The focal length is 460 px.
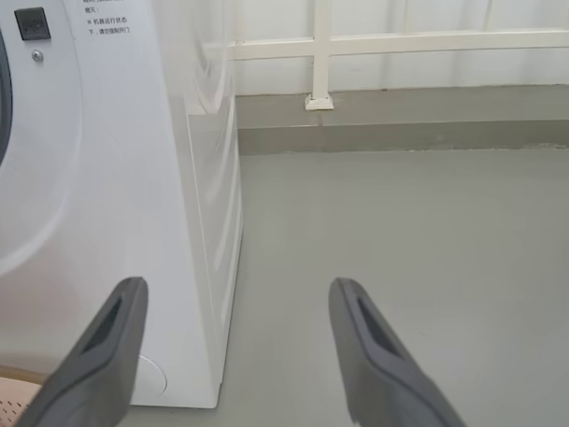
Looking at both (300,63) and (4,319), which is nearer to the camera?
(4,319)

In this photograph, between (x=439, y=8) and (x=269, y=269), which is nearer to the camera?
(x=269, y=269)

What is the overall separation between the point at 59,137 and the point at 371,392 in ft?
1.18

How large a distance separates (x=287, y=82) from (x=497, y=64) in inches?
22.07

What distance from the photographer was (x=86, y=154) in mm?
356

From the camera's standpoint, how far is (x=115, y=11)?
30.3 cm

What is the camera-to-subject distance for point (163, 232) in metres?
0.40

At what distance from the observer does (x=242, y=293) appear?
75.1 centimetres

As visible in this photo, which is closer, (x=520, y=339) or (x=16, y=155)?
(x=16, y=155)

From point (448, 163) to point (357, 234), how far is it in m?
0.39

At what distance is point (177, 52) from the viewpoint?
36.3cm

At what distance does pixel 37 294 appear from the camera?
0.43 metres

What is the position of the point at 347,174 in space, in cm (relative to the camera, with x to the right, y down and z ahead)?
(14.2, -9.2, 112.6)

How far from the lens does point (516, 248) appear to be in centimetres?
86.2

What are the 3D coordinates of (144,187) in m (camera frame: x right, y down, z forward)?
(-0.117, -0.022, 0.372)

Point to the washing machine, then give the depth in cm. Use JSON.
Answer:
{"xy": [112, 163], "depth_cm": 35.9}

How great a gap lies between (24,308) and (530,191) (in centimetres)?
99.5

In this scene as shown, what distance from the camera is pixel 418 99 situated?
51.67 inches
